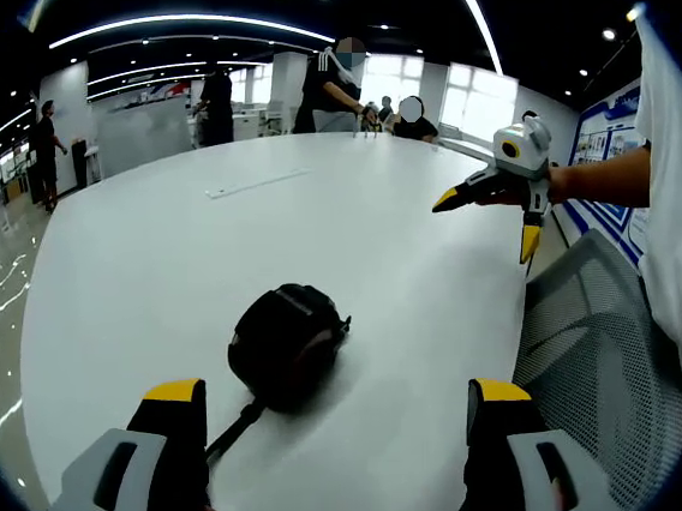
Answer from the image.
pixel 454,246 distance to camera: 422 mm
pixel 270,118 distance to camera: 4485 mm
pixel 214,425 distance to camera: 146 mm
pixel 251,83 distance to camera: 5308 mm
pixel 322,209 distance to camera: 477 mm
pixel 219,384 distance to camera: 177 mm
